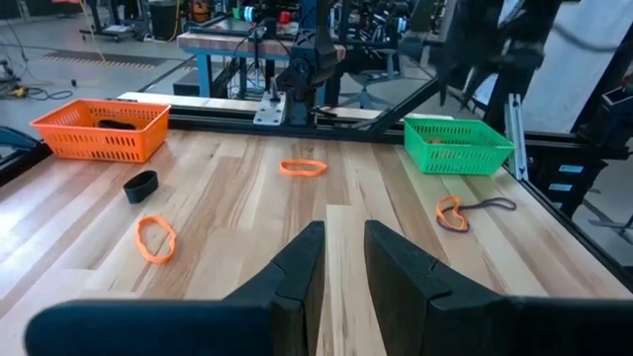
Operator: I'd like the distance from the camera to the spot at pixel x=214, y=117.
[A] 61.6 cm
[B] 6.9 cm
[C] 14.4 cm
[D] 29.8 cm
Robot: A
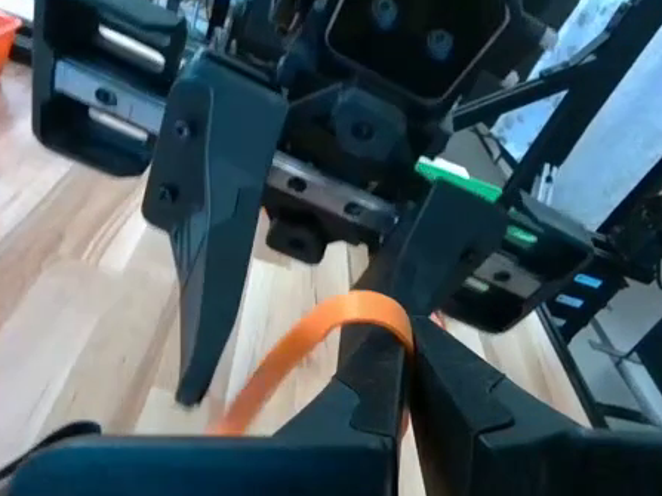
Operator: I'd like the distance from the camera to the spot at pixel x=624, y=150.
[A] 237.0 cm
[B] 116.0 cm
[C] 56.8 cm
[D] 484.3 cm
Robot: A
